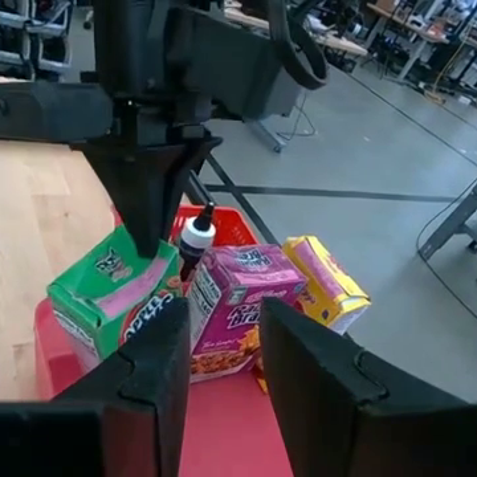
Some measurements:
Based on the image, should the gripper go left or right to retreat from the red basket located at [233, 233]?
Left.

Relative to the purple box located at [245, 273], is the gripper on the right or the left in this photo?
Left.

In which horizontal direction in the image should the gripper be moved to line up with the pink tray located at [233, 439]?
Right.

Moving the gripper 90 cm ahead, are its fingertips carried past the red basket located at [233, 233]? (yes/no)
Yes.

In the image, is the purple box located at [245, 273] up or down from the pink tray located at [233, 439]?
Up.

